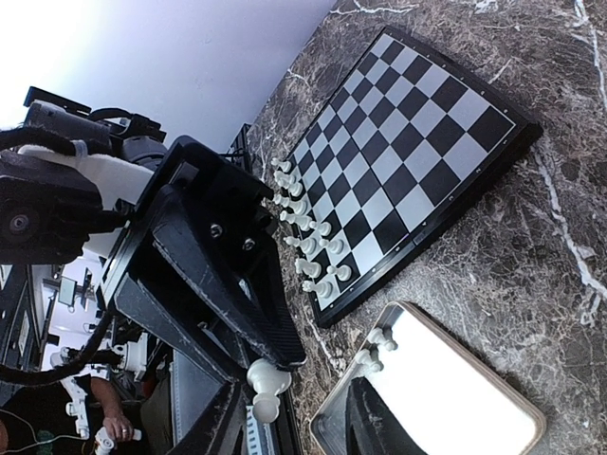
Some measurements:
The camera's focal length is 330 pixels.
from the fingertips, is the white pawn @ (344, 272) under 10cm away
no
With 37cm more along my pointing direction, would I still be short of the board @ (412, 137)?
no
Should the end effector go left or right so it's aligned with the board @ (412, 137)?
right
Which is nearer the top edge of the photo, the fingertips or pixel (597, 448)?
the fingertips
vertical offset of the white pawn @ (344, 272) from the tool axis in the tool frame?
8.7cm down
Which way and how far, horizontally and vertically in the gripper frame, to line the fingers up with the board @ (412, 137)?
11.1cm right, 4.0cm up
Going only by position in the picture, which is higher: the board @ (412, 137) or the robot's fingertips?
the board @ (412, 137)
